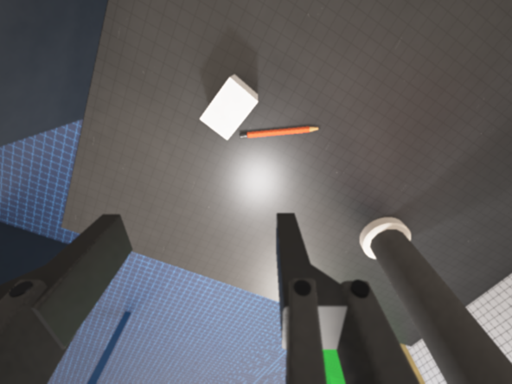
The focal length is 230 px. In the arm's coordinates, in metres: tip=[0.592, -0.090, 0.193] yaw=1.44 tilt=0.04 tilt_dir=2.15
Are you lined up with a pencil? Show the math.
Pencil: at (277, 131)
Going straight down, the gripper lands at: (237, 120)
Gap right in the picture ~ 0.055 m
Gap up in the picture ~ -0.032 m
Picture right, in the arm's axes = (cos(yaw), sin(yaw)) = (cos(1.44), sin(1.44)) = (0.130, 0.991)
Picture up, in the arm's axes = (-sin(yaw), cos(yaw)) = (-0.991, 0.130)
Move = gap right * picture right + gap up * picture up = 0.055 * (0.130, 0.991) + (-0.032) * (-0.991, 0.130) = (0.039, 0.050) m
New position = tip + move = (0.592, -0.090) + (0.039, 0.050) = (0.631, -0.040) m
Length of the move = sqrt(0.039**2 + 0.050**2) = 0.063 m
Lined up (within 0.02 m)? 0.063 >= 0.02, so no
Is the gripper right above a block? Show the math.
Block: at (230, 106)
Going straight down, the gripper lands at: (237, 120)
Gap right in the picture ~ -0.008 m
Gap up in the picture ~ 0.016 m
Picture right, in the arm's axes = (cos(yaw), sin(yaw)) = (cos(1.44), sin(1.44)) = (0.130, 0.991)
Picture up, in the arm's axes = (-sin(yaw), cos(yaw)) = (-0.991, 0.130)
Move = gap right * picture right + gap up * picture up = -0.008 * (0.130, 0.991) + 0.016 * (-0.991, 0.130) = (-0.017, -0.006) m
New position = tip + move = (0.592, -0.090) + (-0.017, -0.006) = (0.575, -0.096) m
Length of the move = sqrt((-0.017)**2 + (-0.006)**2) = 0.018 m
Lined up (within 0.02 m)? 0.018 < 0.02, so yes
